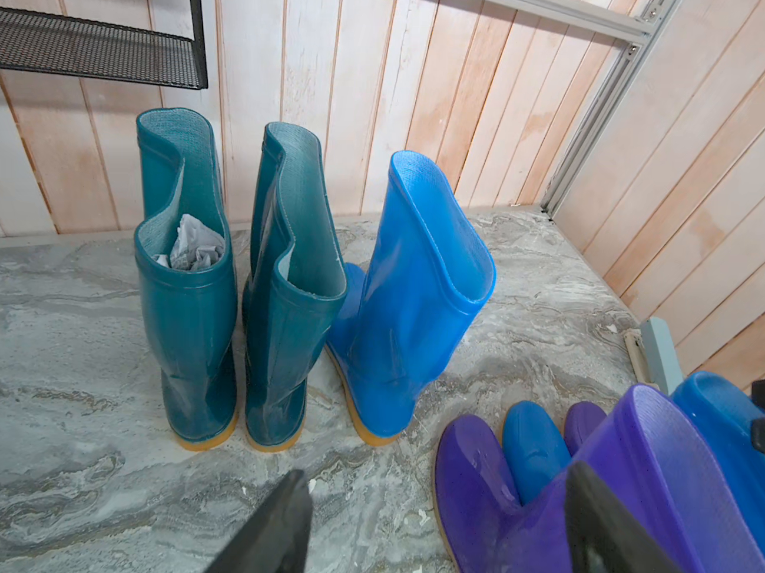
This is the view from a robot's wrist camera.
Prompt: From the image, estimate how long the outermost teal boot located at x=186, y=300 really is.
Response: roughly 0.287 m

